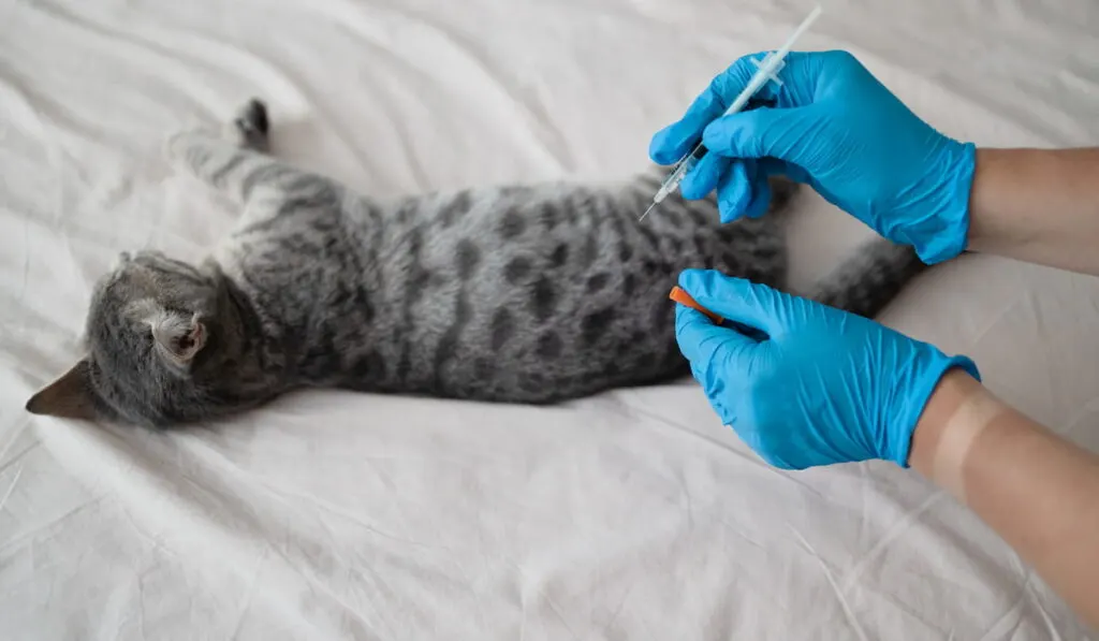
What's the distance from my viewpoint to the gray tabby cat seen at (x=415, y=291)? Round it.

roughly 62 cm

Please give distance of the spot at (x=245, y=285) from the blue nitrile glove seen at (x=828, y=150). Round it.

roughly 35 cm

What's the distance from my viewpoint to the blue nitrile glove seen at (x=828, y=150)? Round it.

roughly 53 cm

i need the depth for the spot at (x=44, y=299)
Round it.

roughly 62 cm

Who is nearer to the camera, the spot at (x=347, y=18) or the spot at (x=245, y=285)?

the spot at (x=245, y=285)

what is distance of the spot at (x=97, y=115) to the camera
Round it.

roughly 69 cm

